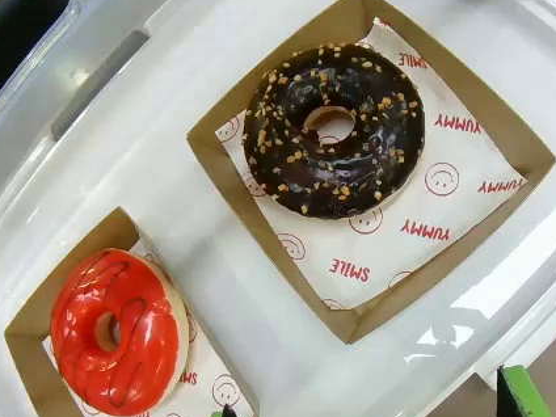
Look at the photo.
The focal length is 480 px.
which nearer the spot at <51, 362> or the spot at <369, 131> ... the spot at <369, 131>
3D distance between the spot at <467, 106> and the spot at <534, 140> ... 42 millimeters
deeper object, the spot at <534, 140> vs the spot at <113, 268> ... the spot at <113, 268>
